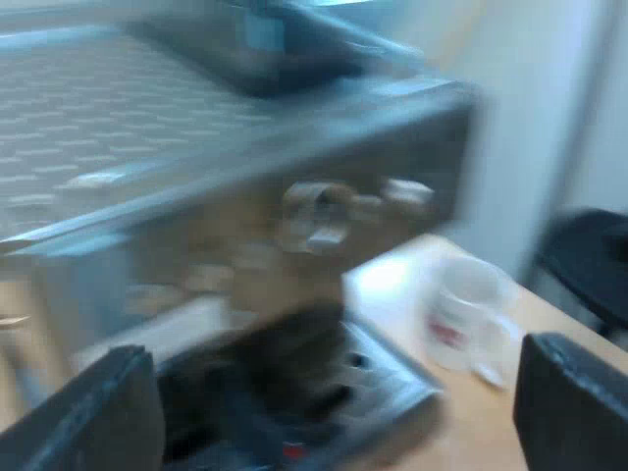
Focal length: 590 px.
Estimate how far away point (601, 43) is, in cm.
114.6
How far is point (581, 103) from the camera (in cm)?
122.3
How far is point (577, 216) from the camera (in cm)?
122.4
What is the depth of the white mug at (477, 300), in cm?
62.8
